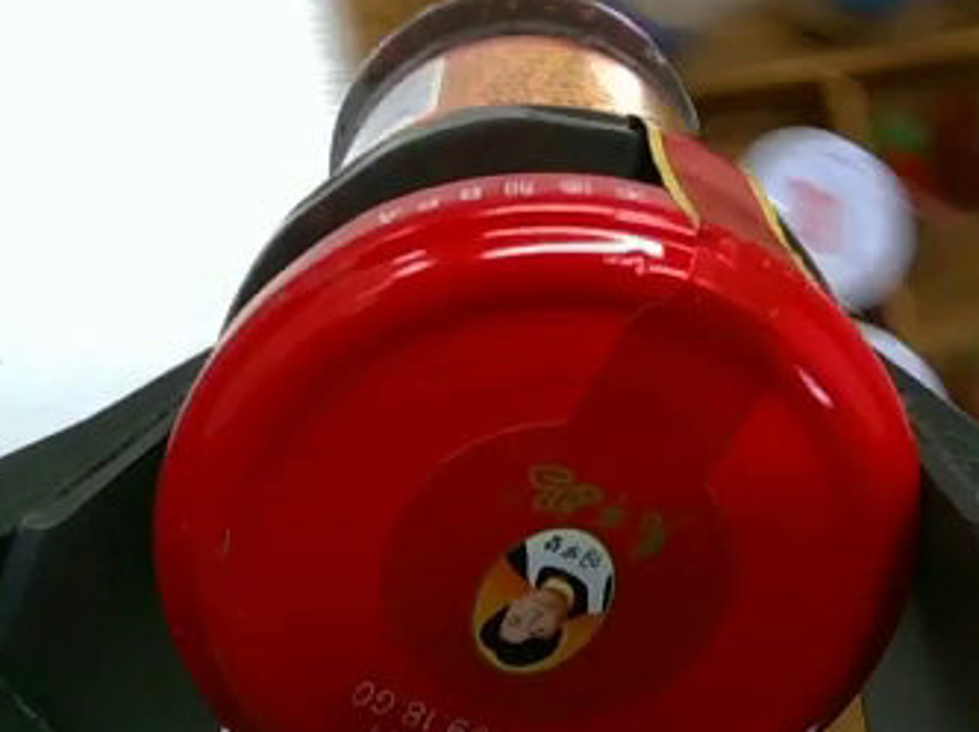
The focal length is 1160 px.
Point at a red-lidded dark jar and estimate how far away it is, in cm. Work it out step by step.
Position in the image: (539, 486)
Edges: (217, 712), (811, 279)
Size in pixels = sqrt((811 - 217)^2 + (712 - 279)^2) = 735 px
True size: about 6.2 cm
Depth = focal length * true size / size in pixels = 1160 * 6.2 / 735 = 9.8 cm
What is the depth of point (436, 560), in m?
0.093
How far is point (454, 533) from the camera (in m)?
0.092
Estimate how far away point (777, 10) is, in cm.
50.9
